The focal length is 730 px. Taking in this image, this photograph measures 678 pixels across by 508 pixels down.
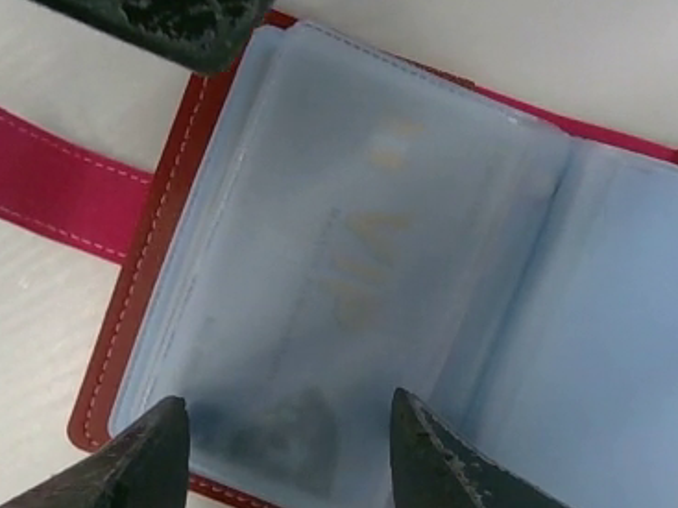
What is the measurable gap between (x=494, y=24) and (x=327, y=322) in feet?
0.24

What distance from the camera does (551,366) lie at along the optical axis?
0.490ft

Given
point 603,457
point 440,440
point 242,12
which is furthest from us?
point 603,457

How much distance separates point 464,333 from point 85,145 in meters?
0.09

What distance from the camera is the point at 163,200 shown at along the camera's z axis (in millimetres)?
158

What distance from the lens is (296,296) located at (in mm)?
151

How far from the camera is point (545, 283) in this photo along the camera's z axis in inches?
5.95

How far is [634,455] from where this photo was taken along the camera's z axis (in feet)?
0.48

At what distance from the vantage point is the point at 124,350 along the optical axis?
15.4 cm

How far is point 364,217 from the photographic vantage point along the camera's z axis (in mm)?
152

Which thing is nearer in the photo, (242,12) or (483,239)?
(242,12)

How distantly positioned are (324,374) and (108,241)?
0.06 m

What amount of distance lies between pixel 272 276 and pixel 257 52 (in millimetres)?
47

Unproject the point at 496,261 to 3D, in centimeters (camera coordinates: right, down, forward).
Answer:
(3.2, 0.2, 15.1)

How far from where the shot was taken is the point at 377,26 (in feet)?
0.53

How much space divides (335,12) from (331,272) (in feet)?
0.19

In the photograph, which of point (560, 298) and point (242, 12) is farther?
point (560, 298)

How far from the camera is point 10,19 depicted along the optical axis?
163mm

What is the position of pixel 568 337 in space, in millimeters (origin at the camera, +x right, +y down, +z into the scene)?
(47, 17, 150)

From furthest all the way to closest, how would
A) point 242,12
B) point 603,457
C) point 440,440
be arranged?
point 603,457, point 440,440, point 242,12

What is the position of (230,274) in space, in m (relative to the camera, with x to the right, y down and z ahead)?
(-0.023, 0.004, 0.151)

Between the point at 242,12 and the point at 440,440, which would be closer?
the point at 242,12

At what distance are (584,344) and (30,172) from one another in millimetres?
122
